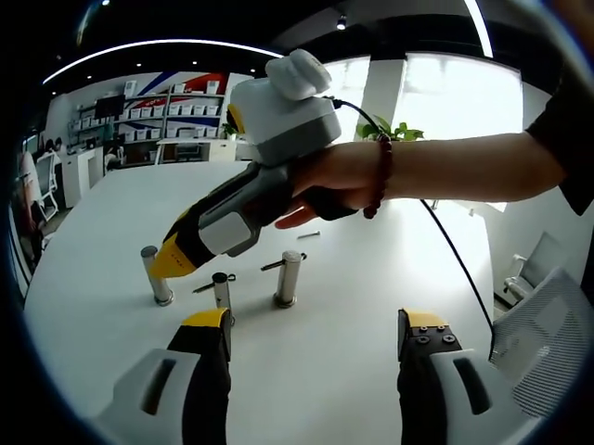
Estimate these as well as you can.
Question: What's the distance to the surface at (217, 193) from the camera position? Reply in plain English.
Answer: Seen from the camera, the surface at (217, 193) lies at a depth of 154 millimeters.

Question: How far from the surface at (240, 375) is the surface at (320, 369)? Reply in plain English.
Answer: The vector from the surface at (320, 369) to the surface at (240, 375) has a length of 71 millimeters.

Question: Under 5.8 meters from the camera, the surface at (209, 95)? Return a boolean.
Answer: true

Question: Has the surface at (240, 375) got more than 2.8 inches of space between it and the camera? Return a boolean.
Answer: true

